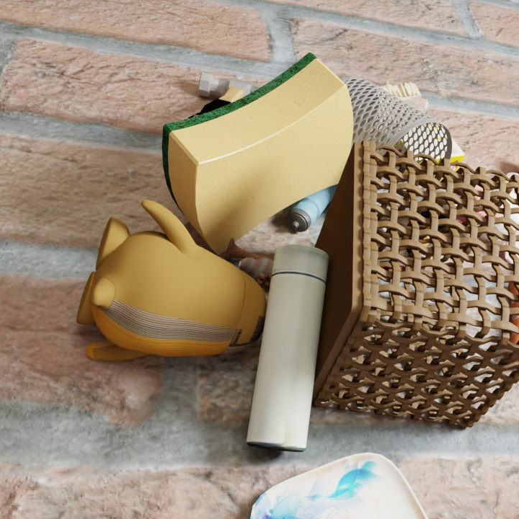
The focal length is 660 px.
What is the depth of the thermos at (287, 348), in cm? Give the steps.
Edges: (304, 246), (276, 449)
True span parallel to the image plane ~ 23.4 cm
Span in the image = sqrt((304 - 276)**2 + (449 - 246)**2) = 205 px
Depth = focal length * true span / span in the image = 660 * 23.4 / 205 = 75.3 cm
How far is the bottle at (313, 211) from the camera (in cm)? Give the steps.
Edges: (290, 228), (335, 185)
True span parallel to the image plane ~ 9.4 cm
Span in the image = sqrt((335 - 290)**2 + (228 - 185)**2) = 62 px
Depth = focal length * true span / span in the image = 660 * 9.4 / 62 = 100.1 cm
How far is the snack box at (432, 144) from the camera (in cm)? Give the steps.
Edges: (398, 139), (463, 156)
True span parallel to the image plane ~ 11.8 cm
Span in the image = sqrt((463 - 398)**2 + (156 - 139)**2) = 67 px
Depth = focal length * true span / span in the image = 660 * 11.8 / 67 = 116.2 cm
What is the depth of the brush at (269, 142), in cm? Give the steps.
Edges: (171, 196), (351, 106)
True span parallel to the image plane ~ 26.8 cm
Span in the image = sqrt((351 - 171)**2 + (196 - 106)**2) = 201 px
Depth = focal length * true span / span in the image = 660 * 26.8 / 201 = 88.0 cm
